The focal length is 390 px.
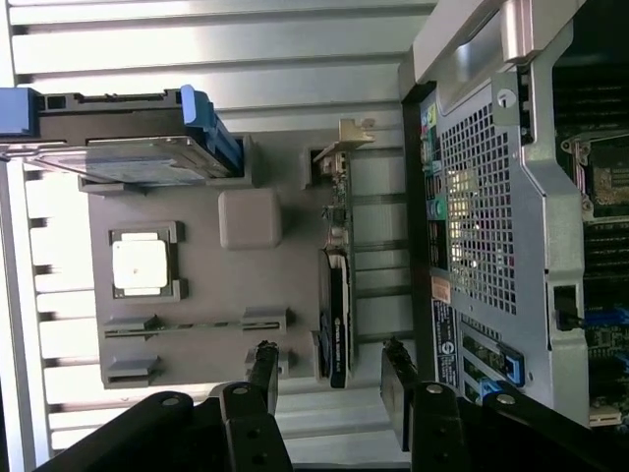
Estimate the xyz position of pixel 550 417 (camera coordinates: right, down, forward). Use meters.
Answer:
(0.055, 0.041, 0.089)

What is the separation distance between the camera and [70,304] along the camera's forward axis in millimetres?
328

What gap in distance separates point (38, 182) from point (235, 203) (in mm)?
244

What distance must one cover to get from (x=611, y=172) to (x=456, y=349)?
0.636ft

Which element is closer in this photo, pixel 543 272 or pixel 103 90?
pixel 543 272

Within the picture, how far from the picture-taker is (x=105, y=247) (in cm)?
31.7

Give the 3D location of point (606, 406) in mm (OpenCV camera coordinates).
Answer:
(246, 139, 321)

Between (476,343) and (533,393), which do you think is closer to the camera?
(533,393)

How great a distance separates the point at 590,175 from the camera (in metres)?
0.314

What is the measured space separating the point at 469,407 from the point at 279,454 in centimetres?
5.4

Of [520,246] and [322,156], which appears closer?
[520,246]

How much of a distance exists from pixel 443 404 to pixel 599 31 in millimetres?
299

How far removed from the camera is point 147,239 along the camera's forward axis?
30.7cm

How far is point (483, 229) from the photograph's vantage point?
0.222 m

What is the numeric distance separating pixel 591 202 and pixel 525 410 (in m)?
0.293

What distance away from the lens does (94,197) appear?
31.6 centimetres

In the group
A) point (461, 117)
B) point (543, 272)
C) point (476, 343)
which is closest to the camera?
point (543, 272)

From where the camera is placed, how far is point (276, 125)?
0.327 meters

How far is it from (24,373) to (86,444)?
32.9cm

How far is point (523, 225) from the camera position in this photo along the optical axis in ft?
0.591

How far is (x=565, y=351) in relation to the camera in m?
0.166

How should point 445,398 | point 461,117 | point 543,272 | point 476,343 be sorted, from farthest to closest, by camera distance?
1. point 476,343
2. point 461,117
3. point 543,272
4. point 445,398

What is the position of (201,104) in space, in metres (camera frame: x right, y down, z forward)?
(-0.049, -0.059, 0.168)
